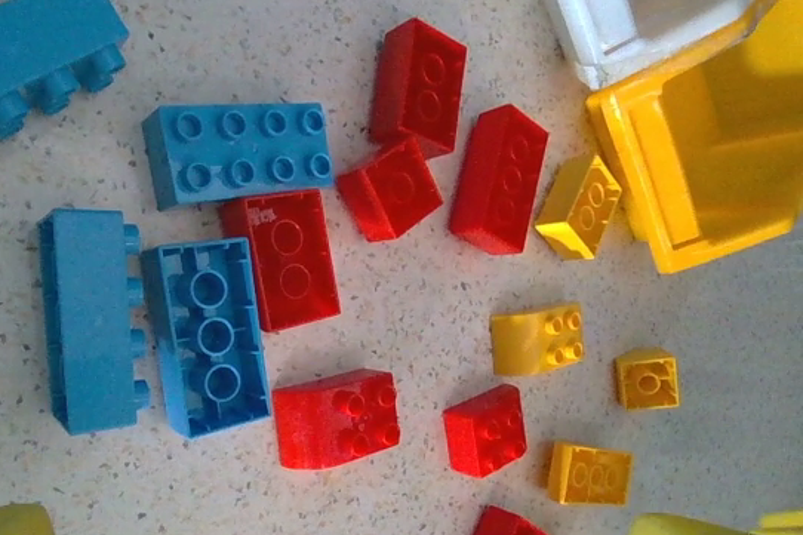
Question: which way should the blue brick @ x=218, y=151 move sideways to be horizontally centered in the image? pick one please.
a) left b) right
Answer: b

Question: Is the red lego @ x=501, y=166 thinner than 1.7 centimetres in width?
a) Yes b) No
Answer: b

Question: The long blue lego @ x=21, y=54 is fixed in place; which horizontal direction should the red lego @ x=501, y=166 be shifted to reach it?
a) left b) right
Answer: a

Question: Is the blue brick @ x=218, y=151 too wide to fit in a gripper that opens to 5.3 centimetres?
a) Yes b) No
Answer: b

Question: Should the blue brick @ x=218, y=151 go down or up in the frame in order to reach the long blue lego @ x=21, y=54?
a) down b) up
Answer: b

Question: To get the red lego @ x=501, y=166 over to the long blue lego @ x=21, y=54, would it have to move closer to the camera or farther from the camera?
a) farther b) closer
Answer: b

